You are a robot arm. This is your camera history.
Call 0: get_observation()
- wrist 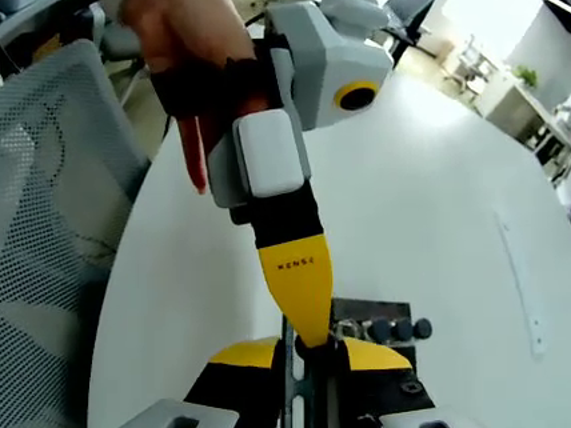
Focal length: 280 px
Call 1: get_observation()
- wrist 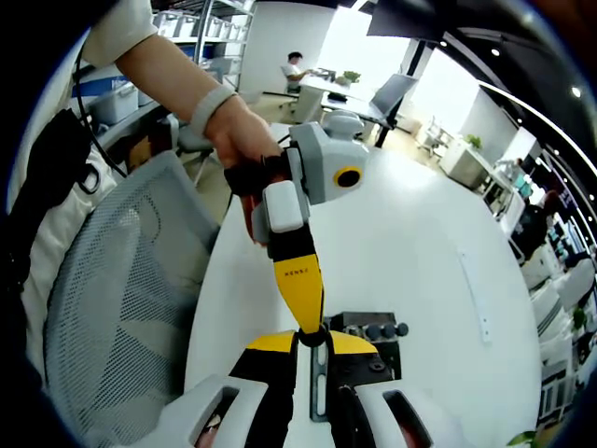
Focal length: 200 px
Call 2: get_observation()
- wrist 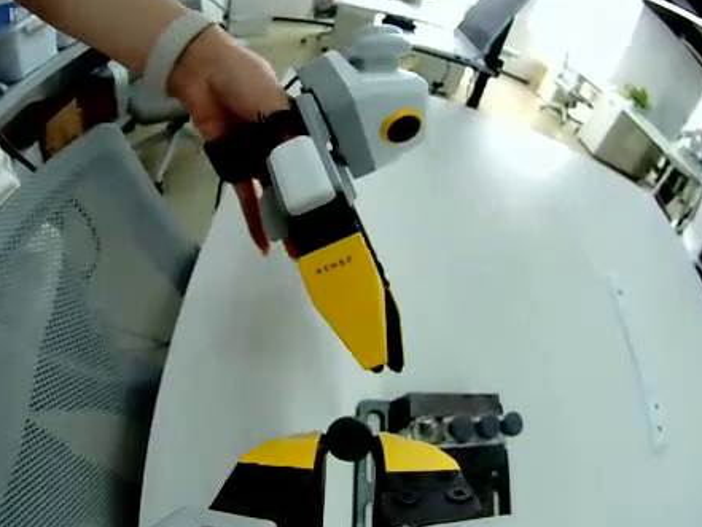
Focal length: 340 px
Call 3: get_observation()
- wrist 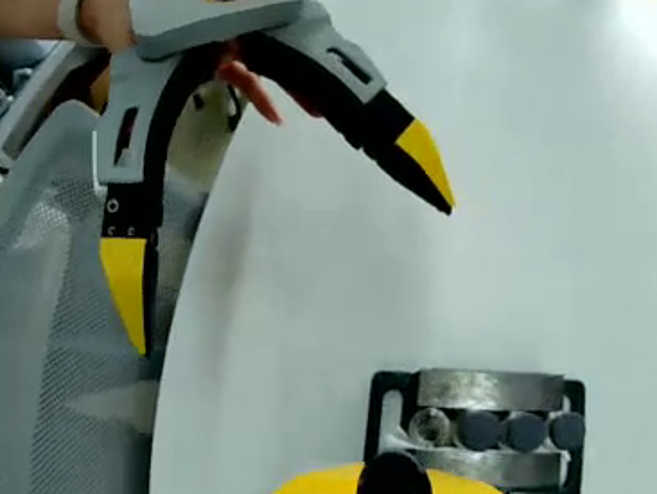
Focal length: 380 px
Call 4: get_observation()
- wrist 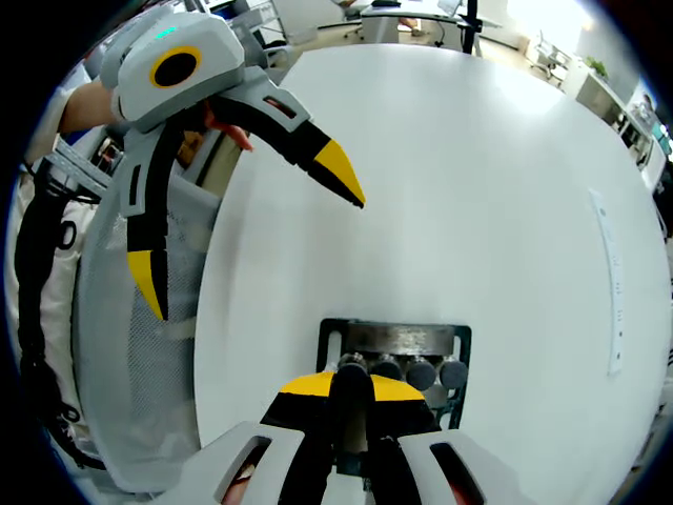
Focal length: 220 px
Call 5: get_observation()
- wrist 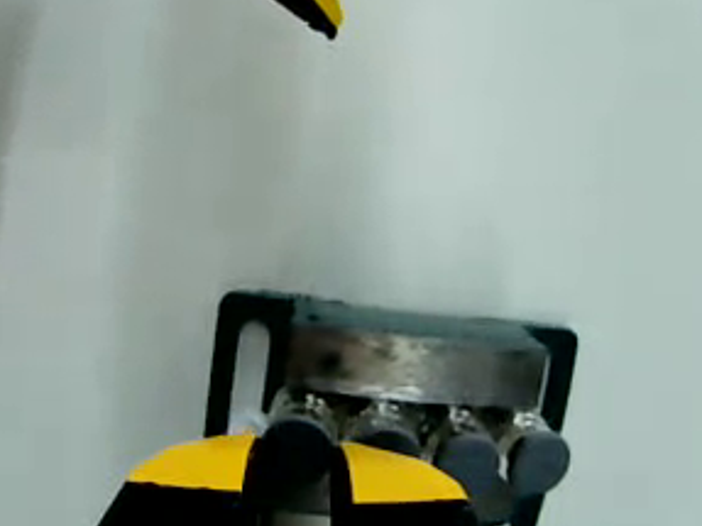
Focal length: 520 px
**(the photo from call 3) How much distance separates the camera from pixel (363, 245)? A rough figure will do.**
Roughly 26cm.

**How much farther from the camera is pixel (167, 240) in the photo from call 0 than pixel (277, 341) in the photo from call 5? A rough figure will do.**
6cm.

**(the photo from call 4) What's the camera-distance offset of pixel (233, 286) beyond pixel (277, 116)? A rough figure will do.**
Roughly 11cm.

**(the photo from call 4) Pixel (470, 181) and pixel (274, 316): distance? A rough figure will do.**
Roughly 25cm.

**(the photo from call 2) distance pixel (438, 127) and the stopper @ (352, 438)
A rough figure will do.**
Roughly 58cm.

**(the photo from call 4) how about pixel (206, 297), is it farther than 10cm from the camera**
Yes.

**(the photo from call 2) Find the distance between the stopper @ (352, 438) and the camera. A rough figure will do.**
Roughly 10cm.

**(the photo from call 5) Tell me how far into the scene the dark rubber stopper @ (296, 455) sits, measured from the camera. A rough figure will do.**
Roughly 12cm.

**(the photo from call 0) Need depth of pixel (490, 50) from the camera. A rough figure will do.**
Roughly 309cm.

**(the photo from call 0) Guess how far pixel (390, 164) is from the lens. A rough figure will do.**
Roughly 40cm.

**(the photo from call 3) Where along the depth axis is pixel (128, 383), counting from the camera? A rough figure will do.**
Roughly 27cm.

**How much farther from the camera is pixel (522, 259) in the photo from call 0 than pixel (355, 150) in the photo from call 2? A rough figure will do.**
20cm.

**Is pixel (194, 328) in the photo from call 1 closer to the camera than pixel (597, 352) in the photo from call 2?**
Yes.

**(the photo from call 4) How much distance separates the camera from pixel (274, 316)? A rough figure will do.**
Roughly 20cm.

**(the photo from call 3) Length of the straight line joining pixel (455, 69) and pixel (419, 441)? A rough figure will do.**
Roughly 33cm.

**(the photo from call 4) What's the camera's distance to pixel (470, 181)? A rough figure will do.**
Roughly 21cm.

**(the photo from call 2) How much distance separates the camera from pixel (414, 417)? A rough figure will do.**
Roughly 21cm.

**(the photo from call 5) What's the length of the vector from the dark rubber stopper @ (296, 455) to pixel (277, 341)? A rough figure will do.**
Roughly 7cm.

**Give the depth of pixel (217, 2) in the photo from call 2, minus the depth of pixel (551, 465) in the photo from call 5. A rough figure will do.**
191cm.

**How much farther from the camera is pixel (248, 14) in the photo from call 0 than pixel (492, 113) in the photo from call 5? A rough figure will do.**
210cm.

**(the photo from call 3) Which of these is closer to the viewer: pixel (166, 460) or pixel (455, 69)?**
Pixel (166, 460).

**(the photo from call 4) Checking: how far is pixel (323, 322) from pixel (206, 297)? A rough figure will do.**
Roughly 15cm.

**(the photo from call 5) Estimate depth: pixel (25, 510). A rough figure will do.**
Roughly 18cm.

